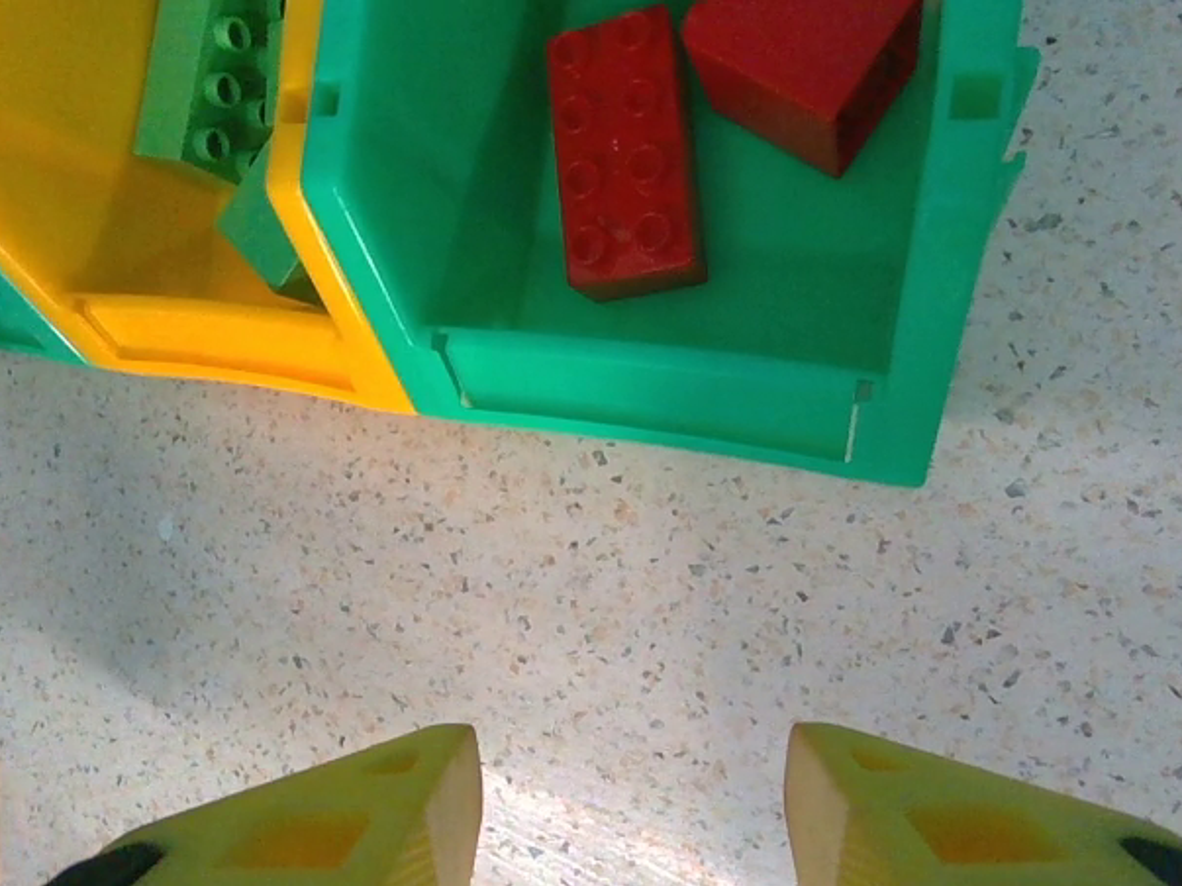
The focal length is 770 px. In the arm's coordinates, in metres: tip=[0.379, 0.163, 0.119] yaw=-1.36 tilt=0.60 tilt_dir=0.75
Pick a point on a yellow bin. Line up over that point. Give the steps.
Yellow bin: at (189, 324)
Where the gripper would land: (773, 633)
Gap right in the image ~ -0.147 m
Gap up in the image ~ 0.084 m
Image right, in the arm's axes = (cos(yaw), sin(yaw)) = (cos(-1.36), sin(-1.36)) = (0.209, -0.978)
Image up, in the arm's axes = (-sin(yaw), cos(yaw)) = (0.978, 0.209)
Move = gap right * image right + gap up * image up = -0.147 * (0.209, -0.978) + 0.084 * (0.978, 0.209) = (0.051, 0.161) m
New position = tip + move = (0.379, 0.163) + (0.051, 0.161) = (0.430, 0.324) m
Distance to move = sqrt(0.051**2 + 0.161**2) = 0.169 m
Lined up before the move (within 0.02 m)? 0.169 >= 0.02, so no
